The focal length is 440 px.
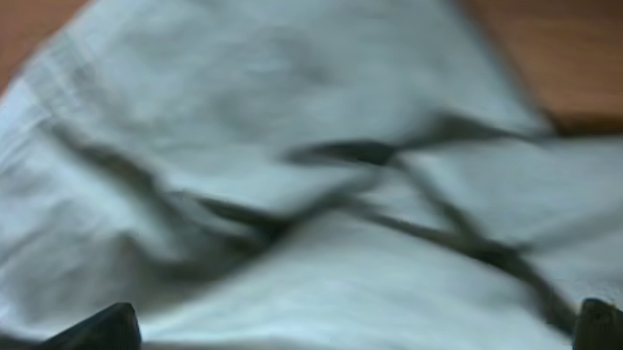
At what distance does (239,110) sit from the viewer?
28.7 cm

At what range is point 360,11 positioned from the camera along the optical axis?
10.20 inches

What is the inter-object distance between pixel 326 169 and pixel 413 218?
6.0cm

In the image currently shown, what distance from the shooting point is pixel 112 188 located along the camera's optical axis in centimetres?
31.6

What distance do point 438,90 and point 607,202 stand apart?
110 millimetres

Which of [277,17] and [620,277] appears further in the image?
[277,17]

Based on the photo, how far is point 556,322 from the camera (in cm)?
23.5

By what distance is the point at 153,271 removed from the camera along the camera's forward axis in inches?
12.30

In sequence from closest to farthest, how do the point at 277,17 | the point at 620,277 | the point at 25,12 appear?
the point at 620,277, the point at 277,17, the point at 25,12

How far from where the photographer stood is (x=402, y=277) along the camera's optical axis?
10.27 inches

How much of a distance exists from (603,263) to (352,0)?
0.206m

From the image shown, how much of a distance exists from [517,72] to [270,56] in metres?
0.146

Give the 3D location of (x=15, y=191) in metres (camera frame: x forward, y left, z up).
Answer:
(0.343, 0.215, -0.012)

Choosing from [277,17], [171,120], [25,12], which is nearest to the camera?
[277,17]

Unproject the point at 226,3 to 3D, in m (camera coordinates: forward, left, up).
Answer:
(0.285, 0.052, 0.108)

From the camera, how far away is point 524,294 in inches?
9.44

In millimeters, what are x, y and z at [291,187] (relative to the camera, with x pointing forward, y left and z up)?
(279, 12, -8)

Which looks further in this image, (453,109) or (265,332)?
(265,332)

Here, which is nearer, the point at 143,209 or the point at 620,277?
the point at 620,277

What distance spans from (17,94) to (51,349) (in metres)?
0.324

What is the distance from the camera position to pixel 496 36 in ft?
0.775

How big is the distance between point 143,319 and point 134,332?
0.790 feet

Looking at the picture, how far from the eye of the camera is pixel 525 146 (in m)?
0.235
